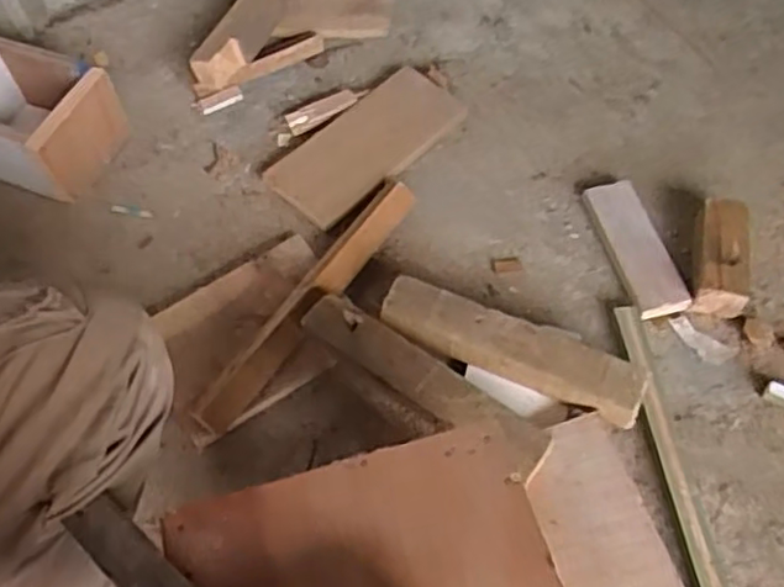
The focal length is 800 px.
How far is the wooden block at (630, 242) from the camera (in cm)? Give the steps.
Endpoints: (600, 184), (671, 316)
True size ~ 15.3 cm
Size in the image = sqrt((671 - 600)**2 + (316 - 184)**2) = 150 px
Distance from the camera = focal length * true size / size in the image = 800 * 15.3 / 150 = 81.6 cm
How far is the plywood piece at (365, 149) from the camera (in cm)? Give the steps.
Endpoints: (290, 205), (443, 87)
True size ~ 22.2 cm
Size in the image = sqrt((443 - 290)**2 + (205 - 87)**2) = 193 px
Distance from the camera = focal length * true size / size in the image = 800 * 22.2 / 193 = 92.0 cm
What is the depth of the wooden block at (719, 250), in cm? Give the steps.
Endpoints: (724, 198), (719, 319)
True size ~ 12.1 cm
Size in the image = sqrt((724 - 719)**2 + (319 - 198)**2) = 121 px
Distance from the camera = focal length * true size / size in the image = 800 * 12.1 / 121 = 80.0 cm
